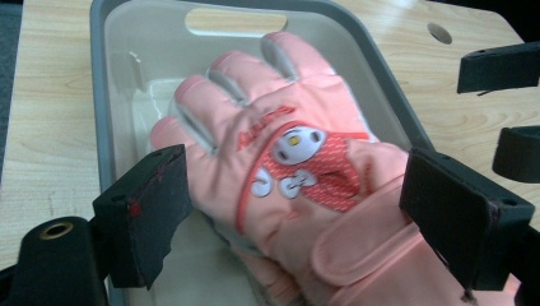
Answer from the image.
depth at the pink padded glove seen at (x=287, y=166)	109 mm
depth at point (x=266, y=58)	160 mm
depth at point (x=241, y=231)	123 mm
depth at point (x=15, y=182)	176 mm
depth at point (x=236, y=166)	111 mm
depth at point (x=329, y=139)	109 mm
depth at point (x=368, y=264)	95 mm
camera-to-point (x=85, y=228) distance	62 mm
